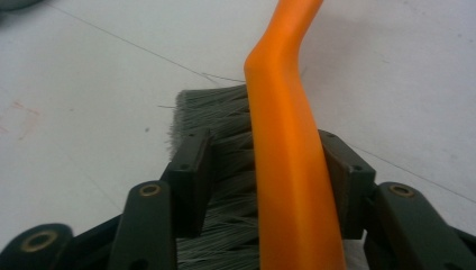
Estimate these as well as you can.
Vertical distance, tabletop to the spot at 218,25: 0.000 metres
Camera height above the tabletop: 0.118 metres
